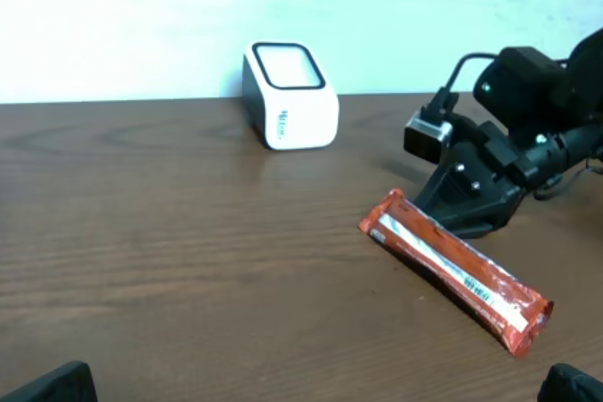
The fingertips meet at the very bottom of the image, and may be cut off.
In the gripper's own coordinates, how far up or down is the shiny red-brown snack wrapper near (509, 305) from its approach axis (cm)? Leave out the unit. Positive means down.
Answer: 13
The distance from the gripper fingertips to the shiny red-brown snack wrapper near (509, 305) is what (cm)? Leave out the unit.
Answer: 28
